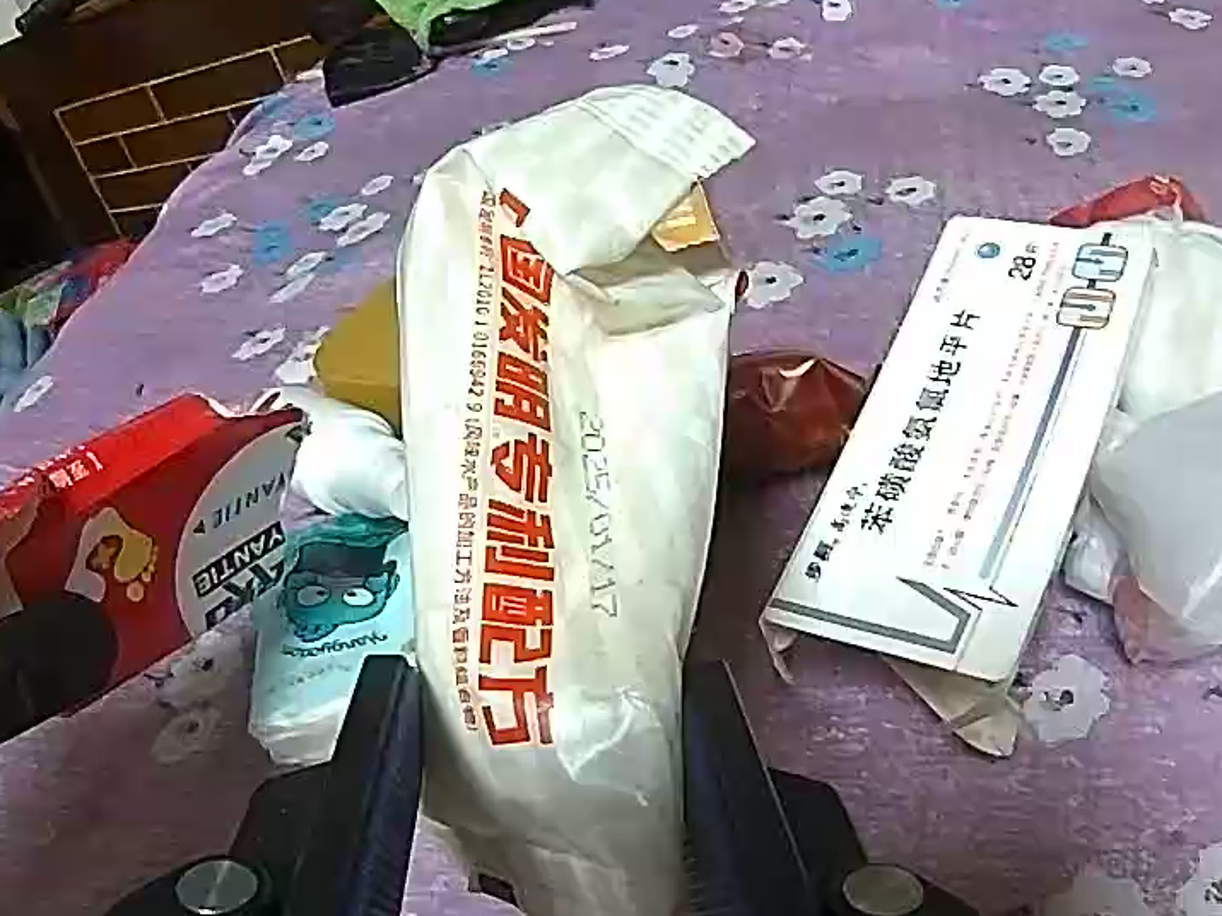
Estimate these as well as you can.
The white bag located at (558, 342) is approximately 4 centimeters in width.
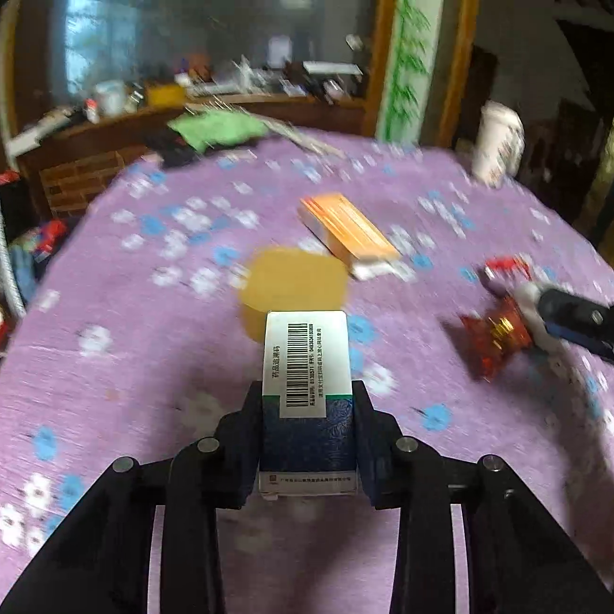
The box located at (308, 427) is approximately 3 centimeters in width.
